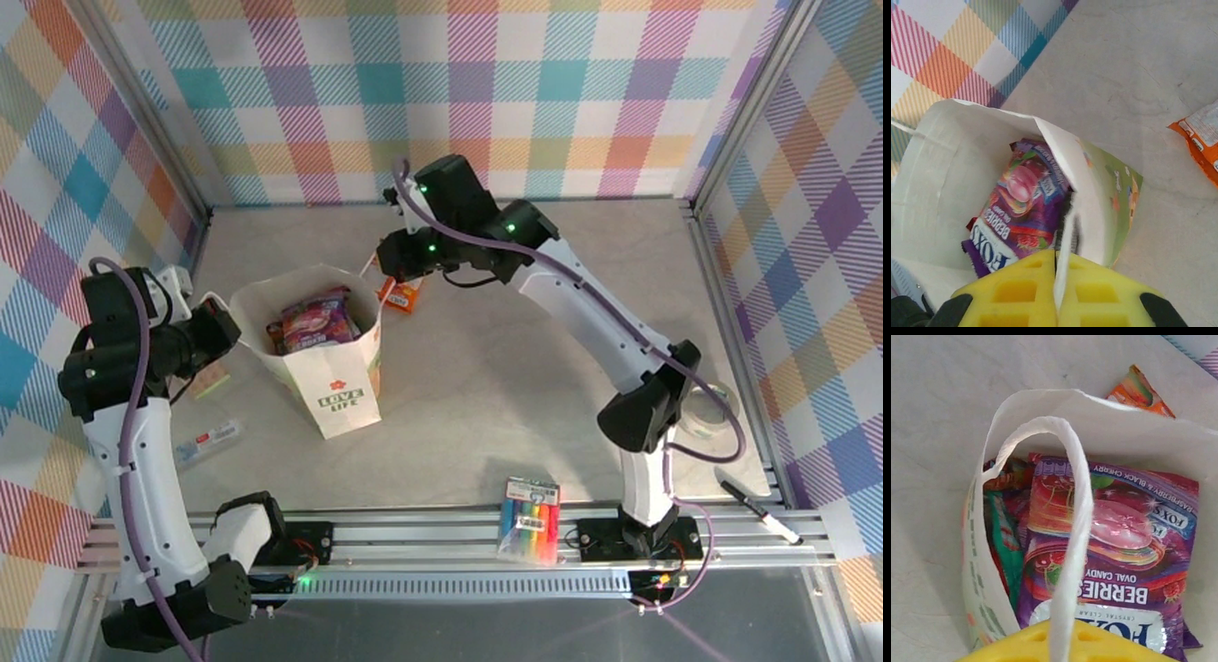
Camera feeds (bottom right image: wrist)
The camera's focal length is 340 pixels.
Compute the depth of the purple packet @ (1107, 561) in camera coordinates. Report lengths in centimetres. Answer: 22.1 cm
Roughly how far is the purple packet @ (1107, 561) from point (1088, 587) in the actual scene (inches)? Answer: 0.8 in
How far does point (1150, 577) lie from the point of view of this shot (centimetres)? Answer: 22.2 cm
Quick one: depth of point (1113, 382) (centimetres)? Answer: 52.4 cm
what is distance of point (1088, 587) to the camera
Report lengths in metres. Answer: 0.214 m
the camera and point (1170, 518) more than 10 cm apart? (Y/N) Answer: Y
